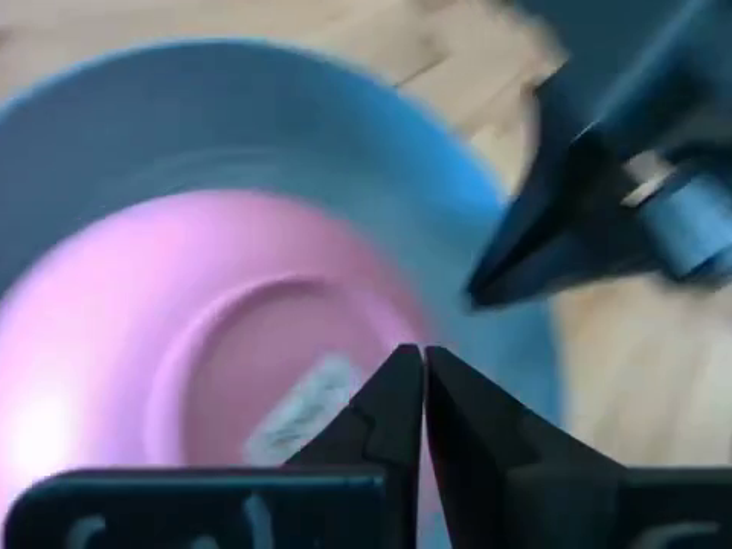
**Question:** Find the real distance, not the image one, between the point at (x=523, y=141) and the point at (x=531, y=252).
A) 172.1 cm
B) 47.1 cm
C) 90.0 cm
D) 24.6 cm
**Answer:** D

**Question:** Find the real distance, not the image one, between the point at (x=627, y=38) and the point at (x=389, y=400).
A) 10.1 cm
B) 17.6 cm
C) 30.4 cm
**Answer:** A

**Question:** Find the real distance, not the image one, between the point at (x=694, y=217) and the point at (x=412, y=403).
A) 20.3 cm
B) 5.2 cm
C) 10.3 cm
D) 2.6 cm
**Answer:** C

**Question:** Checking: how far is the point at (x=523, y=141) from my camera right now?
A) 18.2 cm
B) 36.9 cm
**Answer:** B

